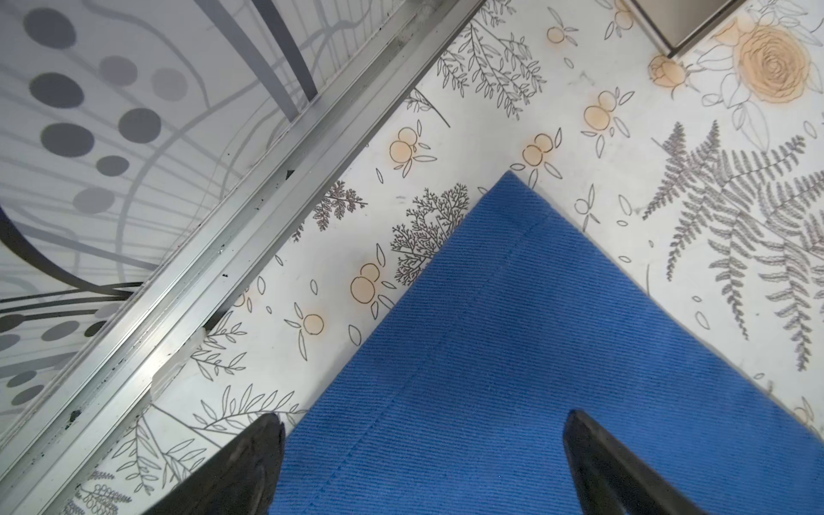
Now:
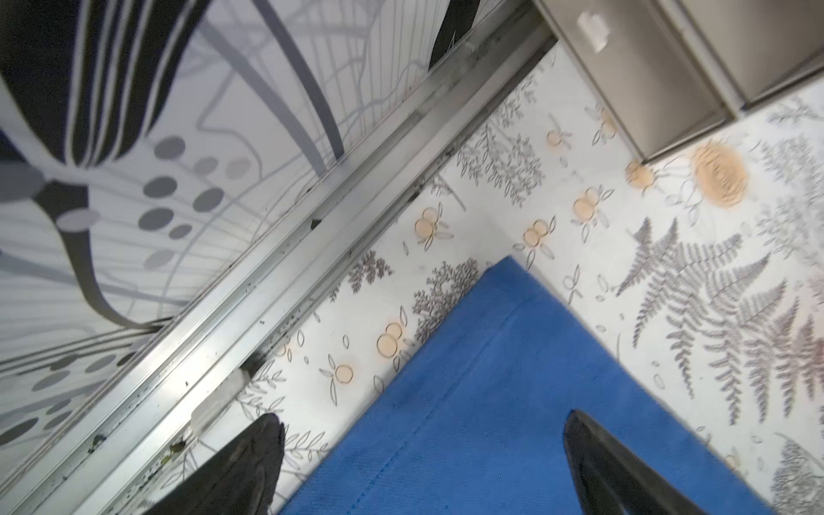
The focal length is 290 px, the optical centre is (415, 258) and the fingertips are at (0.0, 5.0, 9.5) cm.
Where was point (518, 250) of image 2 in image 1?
[517, 171]
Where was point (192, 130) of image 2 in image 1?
[83, 12]
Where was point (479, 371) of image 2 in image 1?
[478, 315]
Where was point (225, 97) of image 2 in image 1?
out of view
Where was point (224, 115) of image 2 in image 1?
out of view
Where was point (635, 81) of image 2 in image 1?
out of view
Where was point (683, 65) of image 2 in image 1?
out of view
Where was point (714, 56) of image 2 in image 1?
out of view
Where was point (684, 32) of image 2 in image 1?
out of view
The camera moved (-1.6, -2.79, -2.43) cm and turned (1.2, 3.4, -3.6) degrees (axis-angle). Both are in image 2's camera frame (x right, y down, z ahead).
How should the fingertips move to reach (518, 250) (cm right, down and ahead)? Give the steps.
Same point in image 1: (517, 171)
Lens distortion: small
Corrected for the turn = (517, 171) rotated by (-1.2, -3.4, 3.6) degrees = (502, 185)
Parallax in y = 185 - 250 = -65 px
Pixels from centre = 185 - 258 = -73 px
Depth = (focal length * move down - pixels from centre * move ahead) / parallax = (290 * (-2.79) - (-73) * (-2.43)) / (-65) = (-809.1 - 177.39) / (-65) = -986.49 / (-65) = 15.2 cm
Right of the camera = (x - centre x) * depth / focal length = (518 - 415) * 15.2 / 290 = 5.4 cm
Down from the camera = (y - centre y) * depth / focal length = (250 - 258) * 15.2 / 290 = -0.4 cm
Offset = (right, down, depth) - fingertips = (5.4, -0.4, 15.2) - (0.0, 5.0, 9.5) = (5.4, -5.4, 5.7) cm
If I closed now, would that point be between the fingertips? no
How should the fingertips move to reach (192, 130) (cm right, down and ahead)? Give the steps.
Same point in image 1: (83, 12)
Lens distortion: small
Corrected for the turn = (83, 12) rotated by (-1.2, -3.4, 3.6) degrees = (65, -17)
Parallax in y = -17 - 130 = -147 px
Pixels from centre = -17 - 258 = -275 px
Depth = (focal length * move down - pixels from centre * move ahead) / parallax = (290 * (-2.79) - (-275) * (-2.43)) / (-147) = (-809.1 - 668.25) / (-147) = -1477.35 / (-147) = 10.0 cm
Right of the camera ≈ -7.7 cm
Down from the camera ≈ -4.2 cm
Offset = (right, down, depth) - fingertips = (-7.7, -4.2, 10.0) - (0.0, 5.0, 9.5) = (-7.7, -9.2, 0.5) cm
If I closed now, would that point be between the fingertips? no
